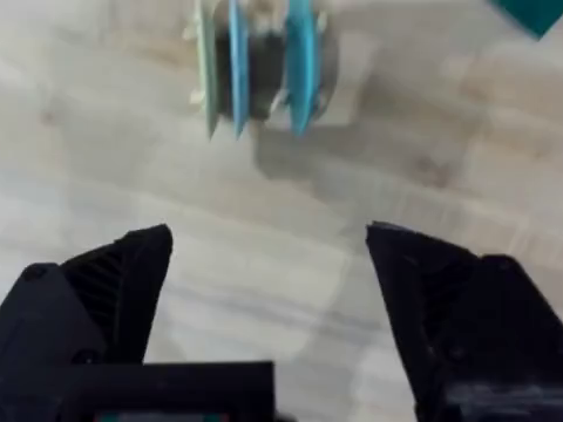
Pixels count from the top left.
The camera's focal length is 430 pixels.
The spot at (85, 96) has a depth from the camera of 0.413 meters.
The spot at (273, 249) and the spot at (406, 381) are 0.228 meters apart.
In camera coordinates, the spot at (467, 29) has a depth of 0.383 meters.
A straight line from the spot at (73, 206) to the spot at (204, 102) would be 0.239 meters long.
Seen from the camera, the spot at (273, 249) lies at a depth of 0.460 meters.
